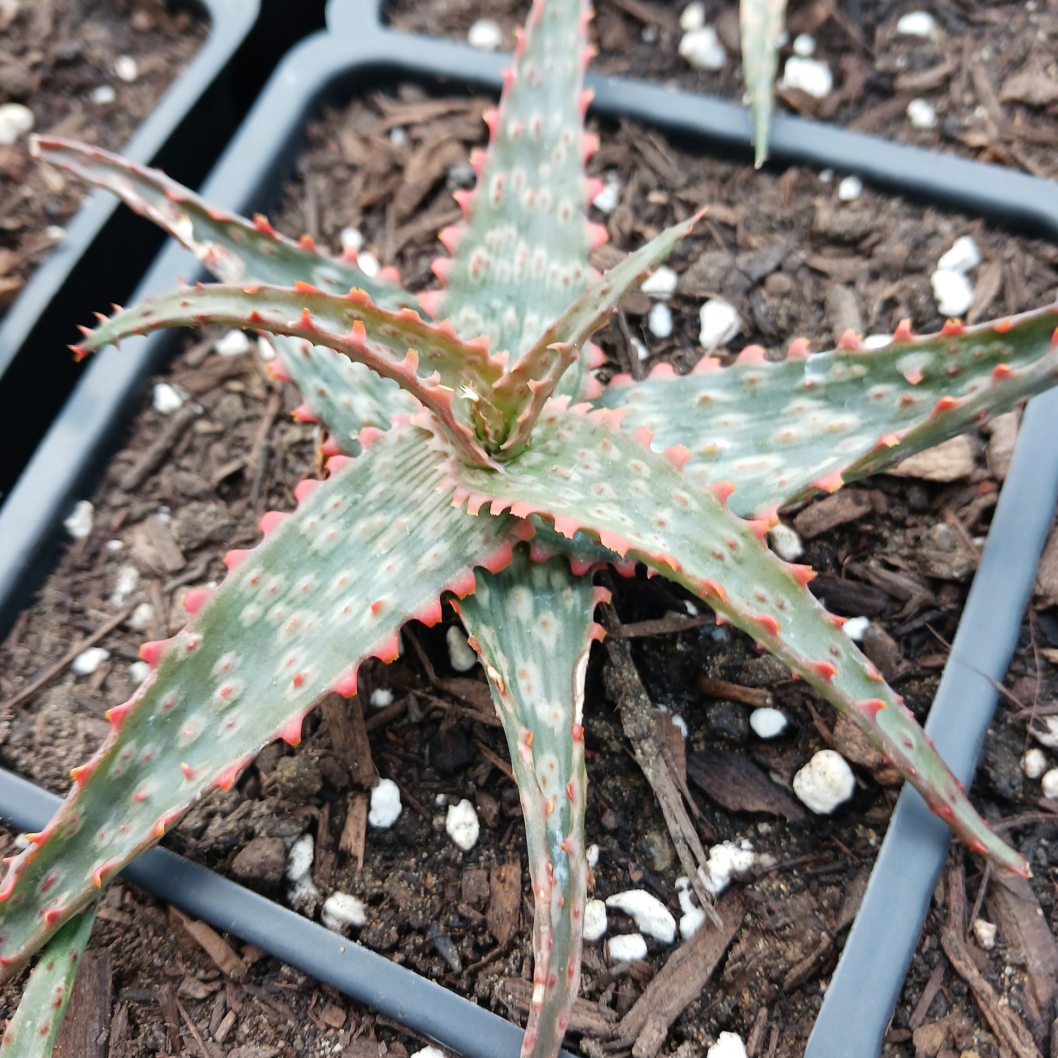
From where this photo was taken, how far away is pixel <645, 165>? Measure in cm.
20.0 centimeters
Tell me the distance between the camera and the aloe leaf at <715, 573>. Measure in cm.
14.1 centimeters
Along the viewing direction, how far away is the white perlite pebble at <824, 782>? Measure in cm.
16.2 centimeters
